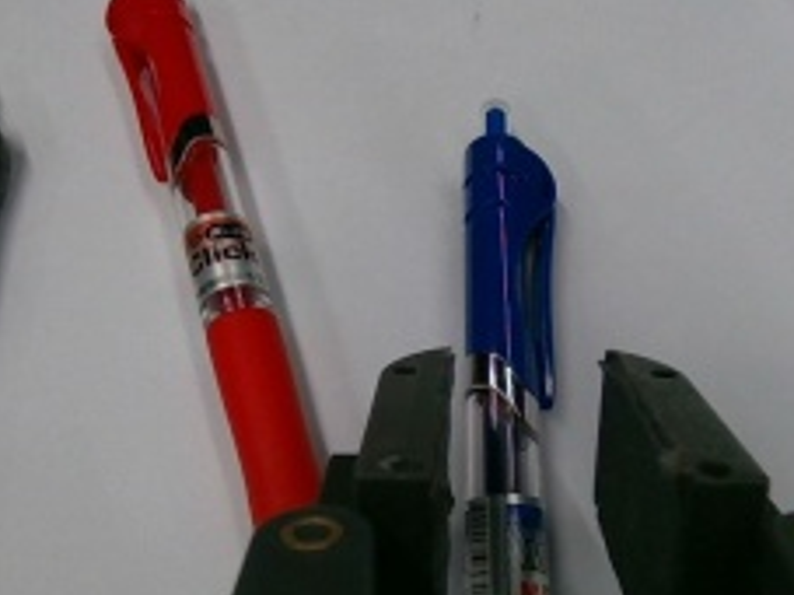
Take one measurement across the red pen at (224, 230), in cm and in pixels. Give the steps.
Actual size ≈ 1.0 cm
Opposite edges: (186, 241), (246, 224)
Apparent size = √((246 − 186)² + (241 − 224)²) = 62 px
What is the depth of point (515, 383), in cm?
11.6
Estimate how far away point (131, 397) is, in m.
0.12
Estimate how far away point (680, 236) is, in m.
0.14
